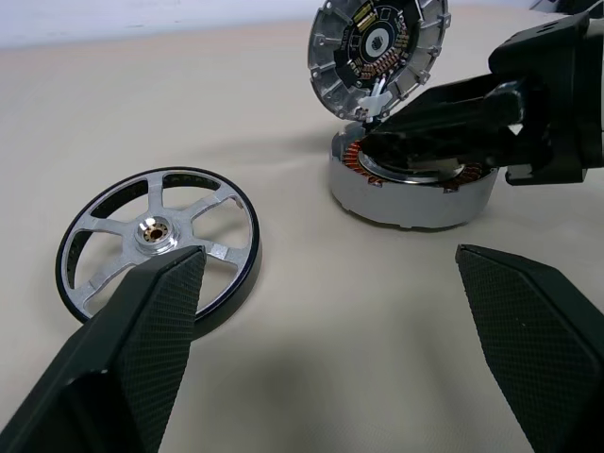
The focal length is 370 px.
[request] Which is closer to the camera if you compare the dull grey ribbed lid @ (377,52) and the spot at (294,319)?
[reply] The spot at (294,319), by the look of it.
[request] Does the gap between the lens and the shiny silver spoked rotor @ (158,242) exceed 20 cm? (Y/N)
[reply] N
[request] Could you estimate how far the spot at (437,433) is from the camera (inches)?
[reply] Estimated at 4.4 in.
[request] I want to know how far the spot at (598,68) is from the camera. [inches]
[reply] About 4.9 in from the camera.
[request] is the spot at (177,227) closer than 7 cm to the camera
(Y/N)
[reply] N
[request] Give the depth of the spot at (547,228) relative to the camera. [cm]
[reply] The camera is 19.4 cm from the spot at (547,228).
